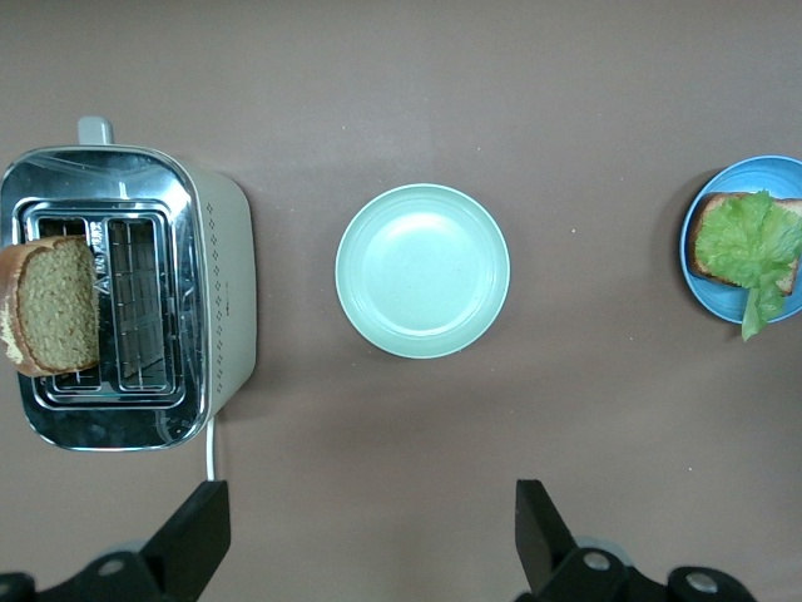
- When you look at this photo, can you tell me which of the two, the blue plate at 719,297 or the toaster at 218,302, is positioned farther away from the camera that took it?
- The blue plate
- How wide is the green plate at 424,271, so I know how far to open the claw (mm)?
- 200 millimetres
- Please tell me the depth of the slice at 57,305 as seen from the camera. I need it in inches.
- 14.4 inches
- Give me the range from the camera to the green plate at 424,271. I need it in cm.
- 57.1 centimetres
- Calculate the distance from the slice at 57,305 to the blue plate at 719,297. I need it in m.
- 0.688 metres
